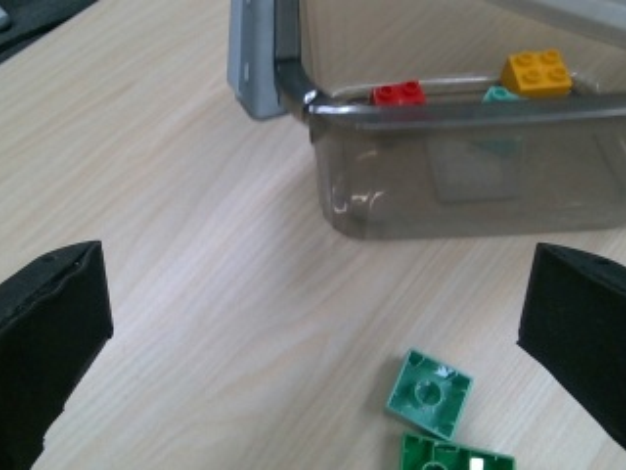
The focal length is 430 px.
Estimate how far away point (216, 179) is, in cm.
29.3
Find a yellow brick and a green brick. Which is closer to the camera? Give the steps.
Yellow brick: pixel (536, 73), depth ≈ 27.7 cm
Green brick: pixel (433, 386), depth ≈ 20.4 cm
Compare the depths: 20.4 < 27.7
Closer to the camera: green brick
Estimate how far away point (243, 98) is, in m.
0.178
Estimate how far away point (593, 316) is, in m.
0.074
